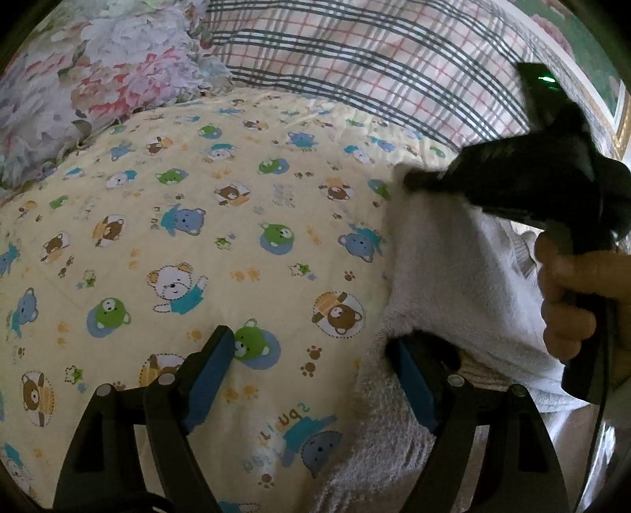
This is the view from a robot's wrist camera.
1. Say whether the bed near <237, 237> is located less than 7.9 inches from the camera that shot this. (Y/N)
Y
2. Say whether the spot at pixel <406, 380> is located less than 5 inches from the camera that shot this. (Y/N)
Y
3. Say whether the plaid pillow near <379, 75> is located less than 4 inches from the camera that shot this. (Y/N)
N
